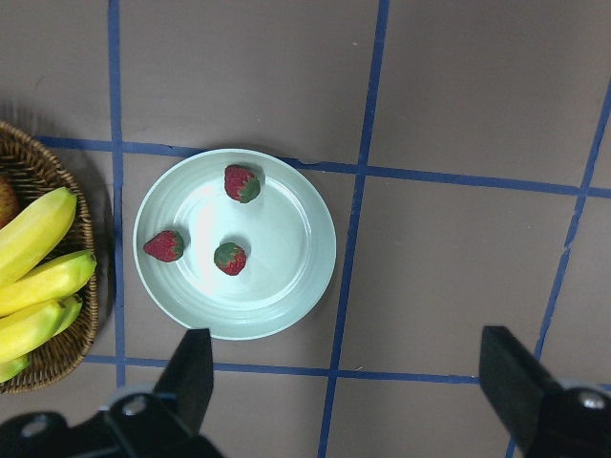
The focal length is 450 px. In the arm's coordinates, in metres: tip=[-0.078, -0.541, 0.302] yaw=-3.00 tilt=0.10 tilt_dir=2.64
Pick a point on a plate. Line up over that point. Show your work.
Plate: at (283, 229)
Going straight down, the gripper lands at: (307, 191)
Offset right in the image ≈ -0.025 m
Offset up in the image ≈ -0.042 m
Image right, in the arm's axes = (cos(yaw), sin(yaw)) = (cos(-3.00), sin(-3.00)) = (-0.990, -0.141)
Image up, in the arm's axes = (-sin(yaw), cos(yaw)) = (0.141, -0.990)
Move = offset right × image right + offset up × image up = -0.025 × (-0.990, -0.141) + (-0.042) × (0.141, -0.990) = (0.019, 0.045) m
New position = tip + move = (-0.078, -0.541) + (0.019, 0.045) = (-0.059, -0.496) m
Length of the move = √(0.019² + 0.045²) = 0.049 m
Lined up to begin with (within 0.02 m)? 0.049 ≥ 0.02, so no
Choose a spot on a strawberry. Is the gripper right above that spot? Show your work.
Strawberry: at (242, 186)
Going straight down, the gripper lands at: (307, 191)
Offset right in the image ≈ -0.060 m
Offset up in the image ≈ 0.009 m
Image right, in the arm's axes = (cos(yaw), sin(yaw)) = (cos(-3.00), sin(-3.00)) = (-0.990, -0.141)
Image up, in the arm's axes = (-sin(yaw), cos(yaw)) = (0.141, -0.990)
Move = offset right × image right + offset up × image up = -0.060 × (-0.990, -0.141) + 0.009 × (0.141, -0.990) = (0.061, 0.000) m
New position = tip + move = (-0.078, -0.541) + (0.061, 0.000) = (-0.017, -0.541) m
Length of the move = √(0.061² + 0.000²) = 0.061 m
Lined up (within 0.02 m)? 0.061 ≥ 0.02, so no
